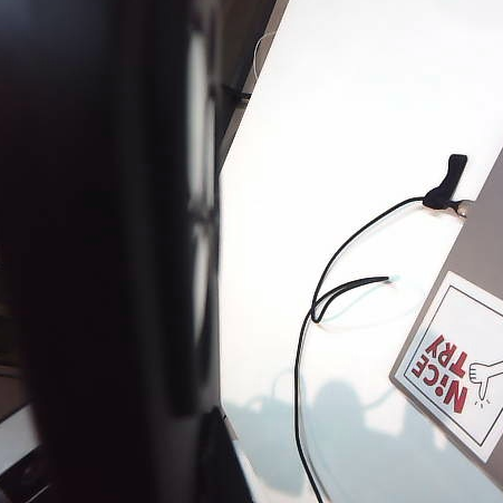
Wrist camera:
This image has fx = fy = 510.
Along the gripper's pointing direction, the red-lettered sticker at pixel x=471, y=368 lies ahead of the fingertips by 18 cm.
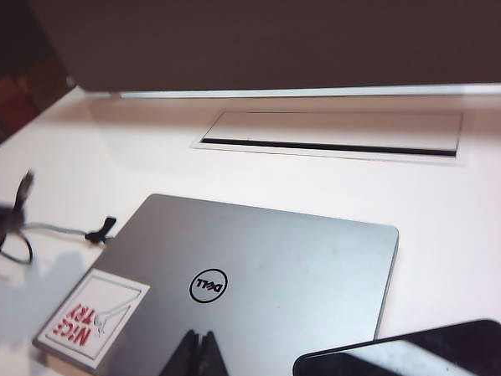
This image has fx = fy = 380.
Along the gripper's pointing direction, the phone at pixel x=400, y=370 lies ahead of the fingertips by 11 cm.
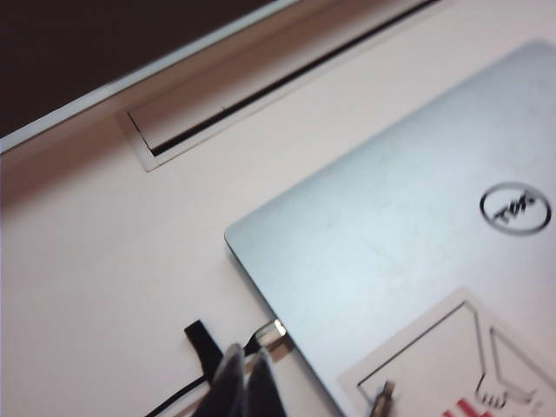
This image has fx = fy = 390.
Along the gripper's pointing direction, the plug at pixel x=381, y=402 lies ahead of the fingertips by 6 cm.
